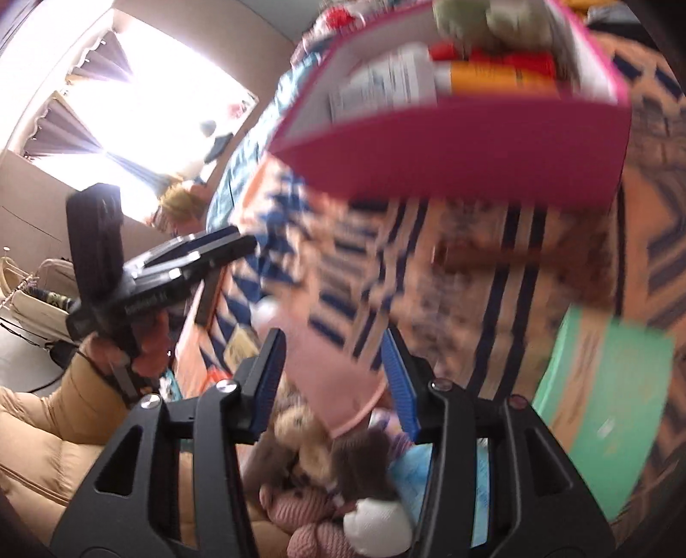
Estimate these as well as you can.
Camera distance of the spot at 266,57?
188.6 cm
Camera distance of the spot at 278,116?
89.3 cm
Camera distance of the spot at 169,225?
180.0 cm
